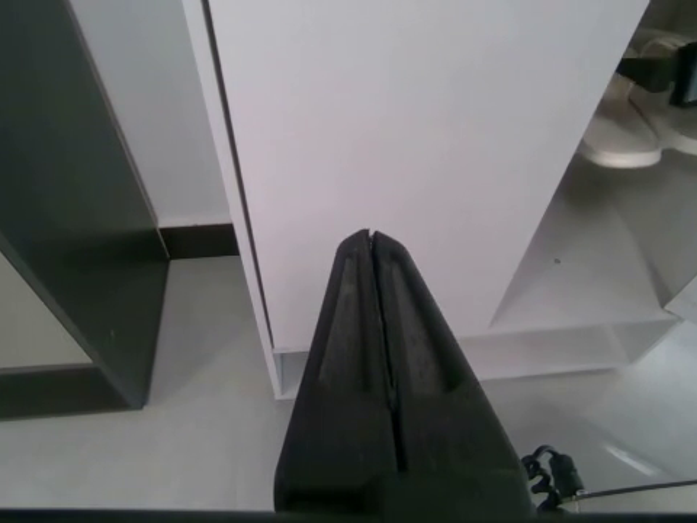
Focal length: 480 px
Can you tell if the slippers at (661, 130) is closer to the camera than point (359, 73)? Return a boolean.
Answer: false
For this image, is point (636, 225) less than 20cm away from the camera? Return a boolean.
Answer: false
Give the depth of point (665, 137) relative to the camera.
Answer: about 36.5cm
